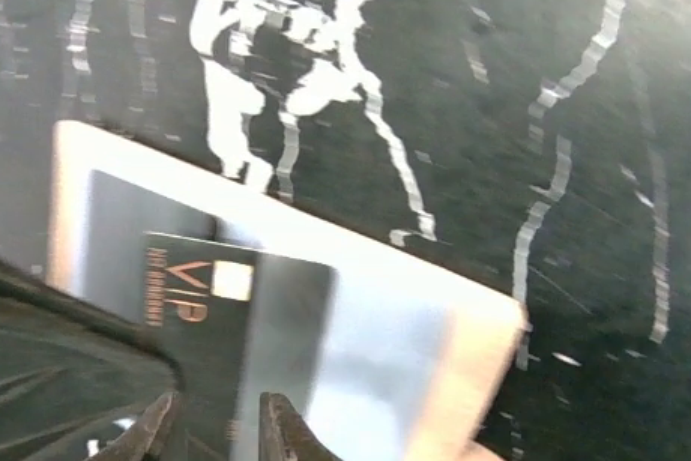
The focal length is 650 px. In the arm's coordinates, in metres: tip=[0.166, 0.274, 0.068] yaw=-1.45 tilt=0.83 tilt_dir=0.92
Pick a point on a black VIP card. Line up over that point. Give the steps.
Black VIP card: at (200, 271)
Spot straight below the gripper: (323, 348)
Gap right in the picture: about -0.031 m
Gap up in the picture: about 0.022 m
Picture right, in the arm's axes = (cos(yaw), sin(yaw)) = (cos(-1.45), sin(-1.45)) = (0.121, -0.993)
Picture up, in the arm's axes = (-sin(yaw), cos(yaw)) = (0.993, 0.121)
Move = gap right * picture right + gap up * picture up = -0.031 * (0.121, -0.993) + 0.022 * (0.993, 0.121) = (0.018, 0.033) m
Target = tip + move = (0.166, 0.274) + (0.018, 0.033) = (0.184, 0.307) m
Distance to move = sqrt(0.018^2 + 0.033^2) = 0.038 m
Lined up before the move (within 0.02 m)? 0.038 >= 0.02, so no
